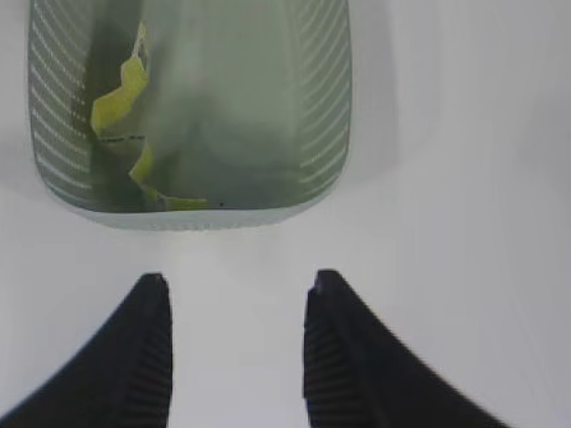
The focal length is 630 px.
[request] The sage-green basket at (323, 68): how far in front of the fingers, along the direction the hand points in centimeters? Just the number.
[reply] 23.8
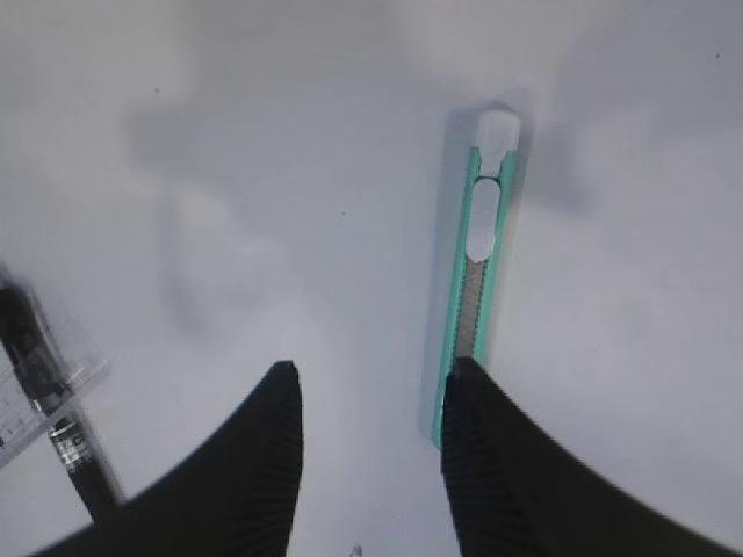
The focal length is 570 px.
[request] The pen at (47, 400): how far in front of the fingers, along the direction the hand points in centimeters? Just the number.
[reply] 10.2
